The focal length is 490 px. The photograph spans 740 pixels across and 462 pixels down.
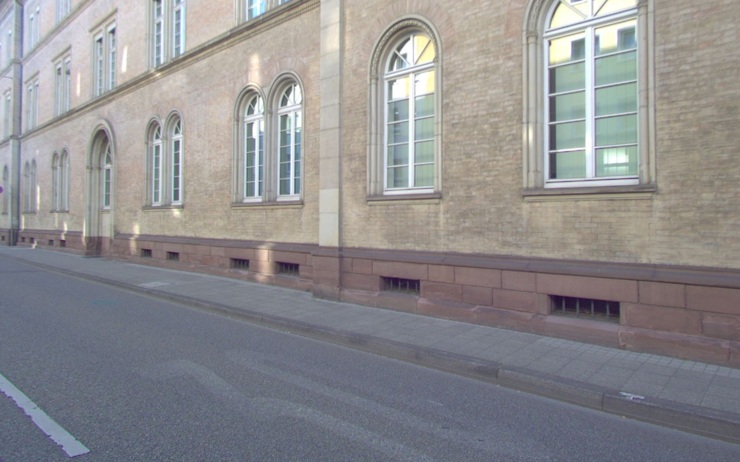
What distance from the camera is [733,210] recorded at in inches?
195

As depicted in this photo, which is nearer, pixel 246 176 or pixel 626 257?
pixel 626 257

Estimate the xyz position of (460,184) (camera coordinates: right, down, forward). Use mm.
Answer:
(1319, -658, 7158)

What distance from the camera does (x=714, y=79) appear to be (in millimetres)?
5021

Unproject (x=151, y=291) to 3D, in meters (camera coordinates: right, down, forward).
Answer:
(-4.71, 1.25, 10.67)

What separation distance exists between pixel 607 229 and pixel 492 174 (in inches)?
64.7

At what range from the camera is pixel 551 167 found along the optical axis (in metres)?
6.46

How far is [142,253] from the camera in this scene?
618 inches

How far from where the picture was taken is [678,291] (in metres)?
5.22

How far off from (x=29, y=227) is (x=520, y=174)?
27727 millimetres

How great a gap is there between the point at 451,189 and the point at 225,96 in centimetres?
741

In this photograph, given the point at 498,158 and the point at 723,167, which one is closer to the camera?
the point at 723,167

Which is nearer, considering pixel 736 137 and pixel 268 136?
pixel 736 137

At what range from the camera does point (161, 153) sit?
48.2ft

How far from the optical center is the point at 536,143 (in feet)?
20.9

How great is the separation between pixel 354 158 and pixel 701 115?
201 inches

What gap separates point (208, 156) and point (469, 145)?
8.09m

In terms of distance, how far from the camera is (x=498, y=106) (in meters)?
6.70

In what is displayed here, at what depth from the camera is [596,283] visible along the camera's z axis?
580cm

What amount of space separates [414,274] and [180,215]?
875 centimetres

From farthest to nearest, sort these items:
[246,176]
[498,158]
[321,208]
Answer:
[246,176] > [321,208] > [498,158]

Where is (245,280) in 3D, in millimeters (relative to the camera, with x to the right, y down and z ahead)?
(-2863, 1108, 11375)

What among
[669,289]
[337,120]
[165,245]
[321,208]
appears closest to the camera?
[669,289]
